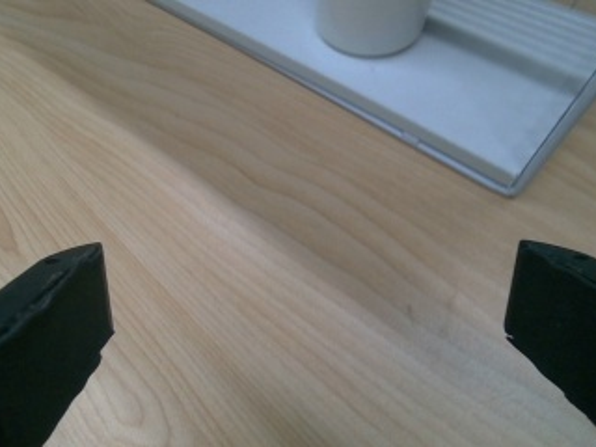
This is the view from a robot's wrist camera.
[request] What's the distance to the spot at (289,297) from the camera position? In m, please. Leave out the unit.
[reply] 0.177
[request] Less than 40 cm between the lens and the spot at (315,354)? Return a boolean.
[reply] True
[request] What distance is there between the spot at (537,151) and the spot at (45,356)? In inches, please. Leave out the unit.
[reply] 8.5
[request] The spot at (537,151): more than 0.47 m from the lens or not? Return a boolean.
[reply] False
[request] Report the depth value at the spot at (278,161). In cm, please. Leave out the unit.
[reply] 21.9
